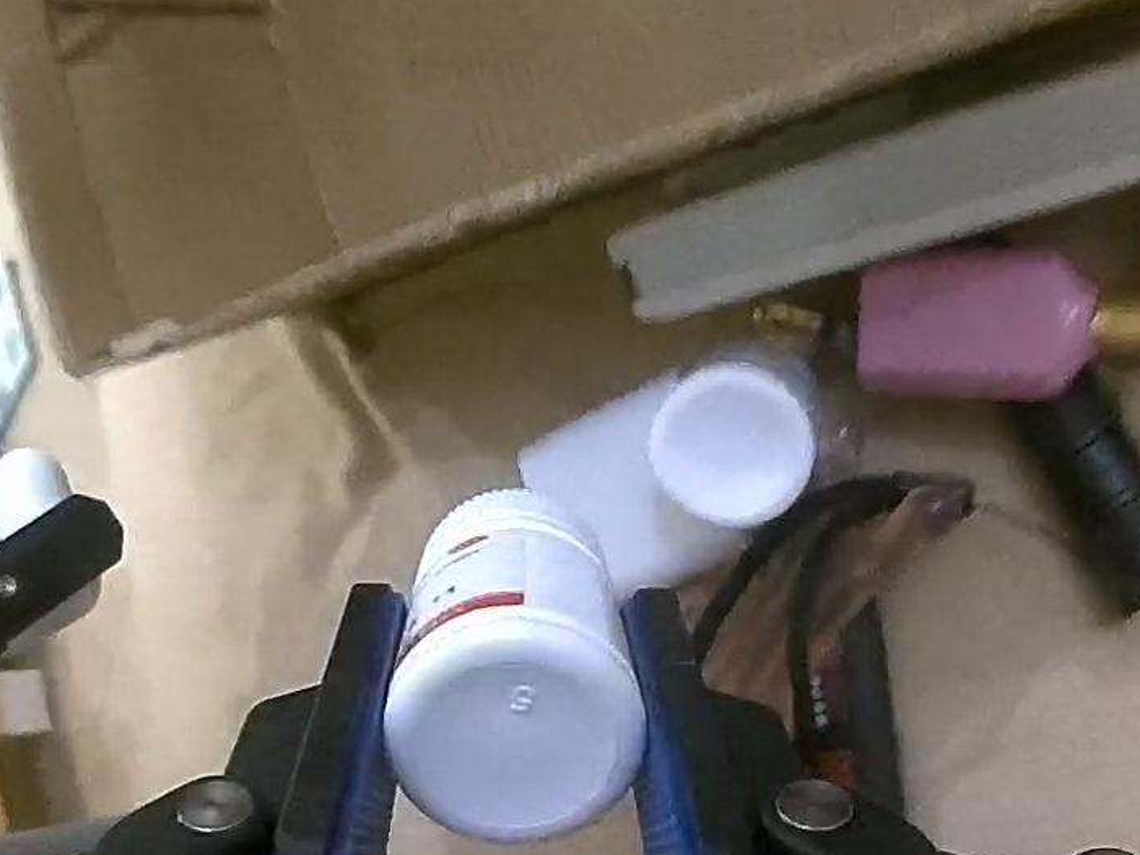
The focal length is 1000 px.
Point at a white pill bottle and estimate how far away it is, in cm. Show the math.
Location: (519, 725)
Edges: (387, 698), (625, 639)
Span in pixels = sqrt((625 - 387)**2 + (698 - 639)**2) = 245 px
Physical span ~ 2.4 cm
Distance from the camera = focal length * physical span / span in pixels = 1000 * 2.4 / 245 = 9.8 cm
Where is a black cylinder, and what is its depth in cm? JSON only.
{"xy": [1134, 533], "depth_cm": 15.0}
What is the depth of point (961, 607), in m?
0.177
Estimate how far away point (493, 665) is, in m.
0.091
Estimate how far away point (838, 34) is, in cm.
20.2
